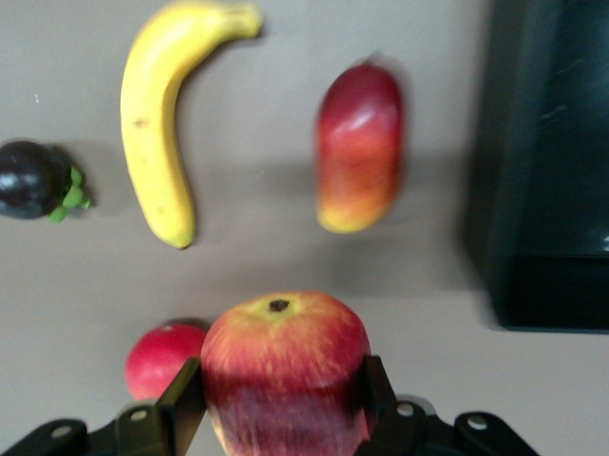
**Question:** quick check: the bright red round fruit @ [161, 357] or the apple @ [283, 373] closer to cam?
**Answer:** The apple

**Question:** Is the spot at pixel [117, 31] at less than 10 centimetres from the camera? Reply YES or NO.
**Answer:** NO

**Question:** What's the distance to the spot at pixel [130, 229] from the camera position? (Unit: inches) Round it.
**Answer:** About 13 inches

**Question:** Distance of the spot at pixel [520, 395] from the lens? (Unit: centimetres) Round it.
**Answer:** About 36 centimetres

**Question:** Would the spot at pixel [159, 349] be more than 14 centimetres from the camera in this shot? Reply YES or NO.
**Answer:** YES

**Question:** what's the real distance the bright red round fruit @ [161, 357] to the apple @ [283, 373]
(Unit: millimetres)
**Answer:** About 226 millimetres

